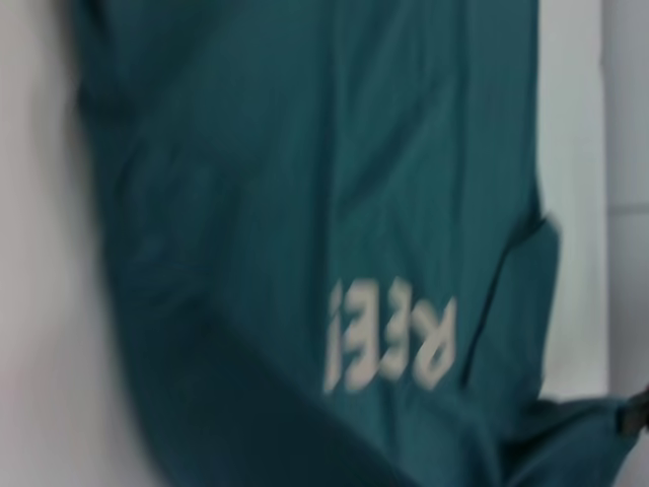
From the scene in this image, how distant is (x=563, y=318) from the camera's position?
0.671 metres

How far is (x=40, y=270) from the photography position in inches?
8.12

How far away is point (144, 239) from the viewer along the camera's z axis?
0.226m

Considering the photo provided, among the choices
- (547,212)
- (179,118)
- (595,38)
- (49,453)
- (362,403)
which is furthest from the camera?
(595,38)

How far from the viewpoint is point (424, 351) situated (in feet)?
1.349

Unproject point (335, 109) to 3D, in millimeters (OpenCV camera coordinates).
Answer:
(9, -75, 335)

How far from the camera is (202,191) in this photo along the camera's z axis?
0.825 ft

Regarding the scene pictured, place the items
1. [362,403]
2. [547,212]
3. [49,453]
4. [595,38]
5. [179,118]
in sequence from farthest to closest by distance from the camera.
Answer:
[595,38], [547,212], [362,403], [179,118], [49,453]

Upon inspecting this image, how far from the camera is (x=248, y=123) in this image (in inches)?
10.86

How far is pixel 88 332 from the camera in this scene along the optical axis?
0.719 feet

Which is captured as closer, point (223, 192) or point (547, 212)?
point (223, 192)

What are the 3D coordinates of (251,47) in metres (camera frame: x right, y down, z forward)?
(-0.030, -0.090, 0.279)

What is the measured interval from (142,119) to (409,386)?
249 millimetres

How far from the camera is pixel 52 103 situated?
0.211 m

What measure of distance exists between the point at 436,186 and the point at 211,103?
21.2 centimetres

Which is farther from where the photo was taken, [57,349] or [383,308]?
[383,308]

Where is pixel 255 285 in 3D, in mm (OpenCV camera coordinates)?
(-28, 17, 278)

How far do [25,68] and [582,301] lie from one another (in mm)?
683

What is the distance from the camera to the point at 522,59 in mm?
577

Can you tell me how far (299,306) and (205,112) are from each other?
4.18 inches

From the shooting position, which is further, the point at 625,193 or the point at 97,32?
the point at 625,193

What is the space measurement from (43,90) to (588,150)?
0.724 metres

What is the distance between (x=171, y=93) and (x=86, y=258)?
0.228 ft
